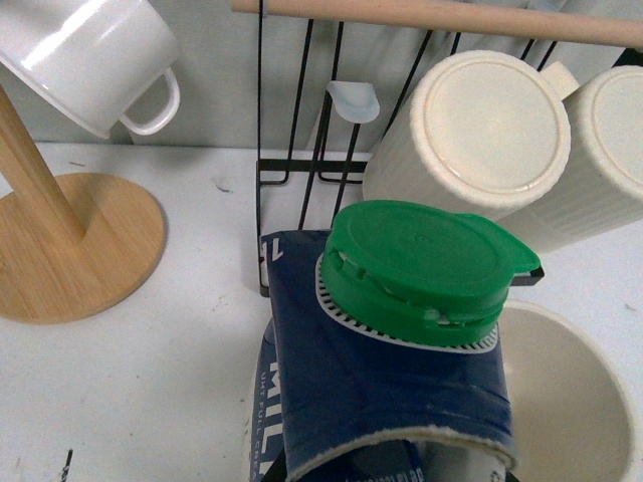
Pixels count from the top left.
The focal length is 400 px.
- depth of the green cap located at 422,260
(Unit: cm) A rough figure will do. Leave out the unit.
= 8
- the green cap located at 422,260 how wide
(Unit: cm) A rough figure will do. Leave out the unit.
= 4
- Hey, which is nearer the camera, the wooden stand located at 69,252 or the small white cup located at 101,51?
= small white cup
